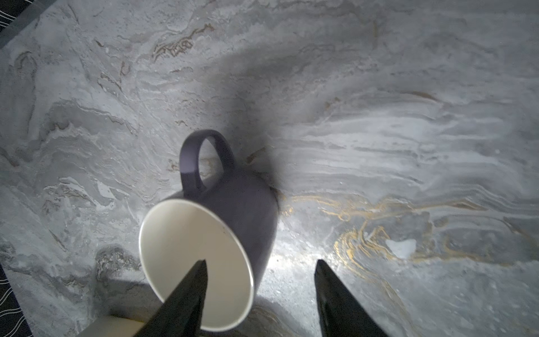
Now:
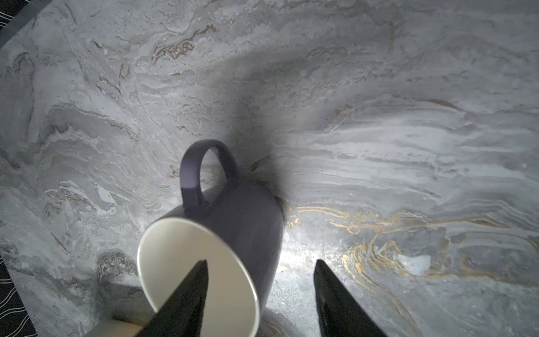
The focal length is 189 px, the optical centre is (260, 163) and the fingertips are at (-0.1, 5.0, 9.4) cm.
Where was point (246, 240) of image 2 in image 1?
[243, 225]
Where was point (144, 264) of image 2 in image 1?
[145, 248]
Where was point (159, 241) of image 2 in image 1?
[161, 224]
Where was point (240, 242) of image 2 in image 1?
[238, 225]
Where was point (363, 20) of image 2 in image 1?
[349, 19]
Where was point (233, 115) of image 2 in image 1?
[229, 109]
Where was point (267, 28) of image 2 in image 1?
[261, 27]
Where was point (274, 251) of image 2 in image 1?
[269, 240]
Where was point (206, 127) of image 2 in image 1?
[204, 121]
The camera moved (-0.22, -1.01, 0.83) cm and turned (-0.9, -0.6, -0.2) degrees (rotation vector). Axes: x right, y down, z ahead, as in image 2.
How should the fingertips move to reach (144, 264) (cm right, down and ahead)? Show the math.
Match in image 1: (145, 248)
Lens distortion: small
With the camera's turn undone = (145, 248) rotated by (0.9, 0.6, 0.2) degrees = (148, 244)
Shift in y = 244 − 264 = -20 px
Pixels from centre = 244 − 163 = 81 px
Depth = (focal length × move down − pixels from centre × move ahead) / shift = (189 × (-1.01) − 81 × 0.83) / (-20) = (-190.89 − 67.23) / (-20) = -258.12 / (-20) = 12.9 cm
Right of the camera ≈ -8.0 cm
Down from the camera ≈ 6.4 cm
Offset = (right, down, depth) − fingertips = (-8.0, 6.4, 12.9) − (-0.1, 5.0, 9.4) = (-7.9, 1.4, 3.5) cm
Is that point where the fingertips would close? no
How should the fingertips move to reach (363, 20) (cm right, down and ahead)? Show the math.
Match in image 1: (349, 19)
Lens distortion: small
With the camera's turn undone = (349, 19) rotated by (0.9, 0.6, 0.2) degrees = (353, 14)
Shift in x = 353 − 363 = -10 px
Pixels from centre = 353 − 260 = 93 px
Depth = (focal length × move right − pixels from centre × move ahead) / shift = (189 × (-0.22) − 93 × 0.83) / (-10) = (-41.58 − 77.19) / (-10) = -118.77 / (-10) = 11.9 cm
Right of the camera ≈ 6.5 cm
Down from the camera ≈ -8.5 cm
Offset = (right, down, depth) − fingertips = (6.5, -8.5, 11.9) − (-0.1, 5.0, 9.4) = (6.6, -13.5, 2.5) cm
Is that point where the fingertips would close? no
